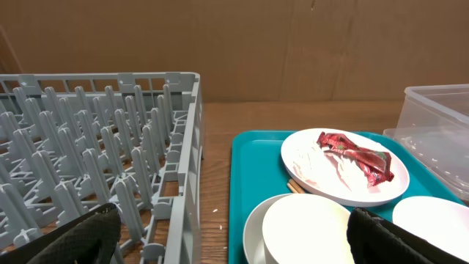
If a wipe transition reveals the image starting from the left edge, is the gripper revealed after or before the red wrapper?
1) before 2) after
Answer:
1
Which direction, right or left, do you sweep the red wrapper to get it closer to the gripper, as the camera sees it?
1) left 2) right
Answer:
1
